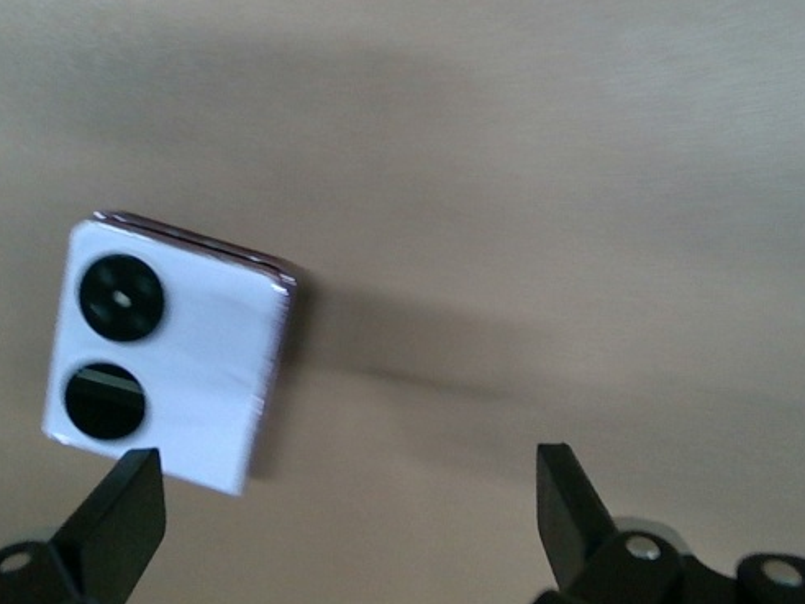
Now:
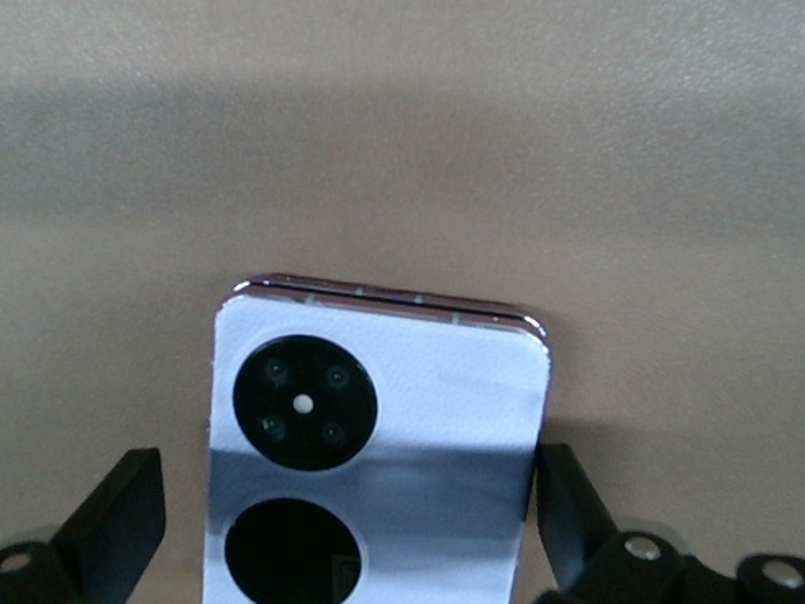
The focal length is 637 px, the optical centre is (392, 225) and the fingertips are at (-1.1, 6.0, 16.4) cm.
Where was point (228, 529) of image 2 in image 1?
[65, 377]
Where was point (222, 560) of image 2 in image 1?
[60, 398]
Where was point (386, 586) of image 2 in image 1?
[162, 426]
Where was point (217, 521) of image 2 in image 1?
[58, 371]
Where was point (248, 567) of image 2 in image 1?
[77, 404]
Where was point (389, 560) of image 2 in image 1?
[165, 409]
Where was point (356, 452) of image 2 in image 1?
[152, 336]
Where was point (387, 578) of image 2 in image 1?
[163, 421]
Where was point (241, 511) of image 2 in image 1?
[75, 366]
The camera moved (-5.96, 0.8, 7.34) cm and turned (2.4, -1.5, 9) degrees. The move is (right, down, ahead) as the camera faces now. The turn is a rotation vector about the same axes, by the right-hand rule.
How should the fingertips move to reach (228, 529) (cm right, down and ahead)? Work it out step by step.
Same point in image 1: (65, 377)
Lens distortion: small
Without the rotation = (65, 377) rotated by (-2.4, 1.5, -9) degrees = (112, 452)
Disparity in x = 112 - 228 = -116 px
Pixels from centre = 112 - 392 = -280 px
Depth = (focal length * move right - pixels from centre * move ahead) / disparity = (637 * (-5.96) - (-280) * 7.34) / (-116) = (-3796.52 - (-2055.2)) / (-116) = -1741.32 / (-116) = 15.0 cm
Right of the camera = (x - centre x) * depth / focal length = (228 - 392) * 15.0 / 637 = -3.9 cm
Down from the camera = (y - centre y) * depth / focal length = (529 - 225) * 15.0 / 637 = 7.2 cm
Offset = (right, down, depth) - fingertips = (-3.9, 7.2, 15.0) - (-1.1, 6.0, 16.4) = (-2.8, 1.2, -1.4) cm
Would closing now pinch that exact spot? maybe
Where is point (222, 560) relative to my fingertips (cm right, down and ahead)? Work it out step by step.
Same point in image 1: (60, 398)
Lens distortion: small
Without the rotation = (60, 398) rotated by (-2.4, 1.5, -9) degrees = (110, 473)
Disparity in x = 110 - 222 = -112 px
Pixels from centre = 110 - 392 = -282 px
Depth = (focal length * move right - pixels from centre * move ahead) / disparity = (637 * (-5.96) - (-282) * 7.34) / (-112) = (-3796.52 - (-2069.88)) / (-112) = -1726.64 / (-112) = 15.4 cm
Right of the camera = (x - centre x) * depth / focal length = (222 - 392) * 15.4 / 637 = -4.1 cm
Down from the camera = (y - centre y) * depth / focal length = (560 - 225) * 15.4 / 637 = 8.1 cm
Offset = (right, down, depth) - fingertips = (-4.1, 8.1, 15.4) - (-1.1, 6.0, 16.4) = (-3.0, 2.1, -1.0) cm
Would closing now pinch that exact spot? no
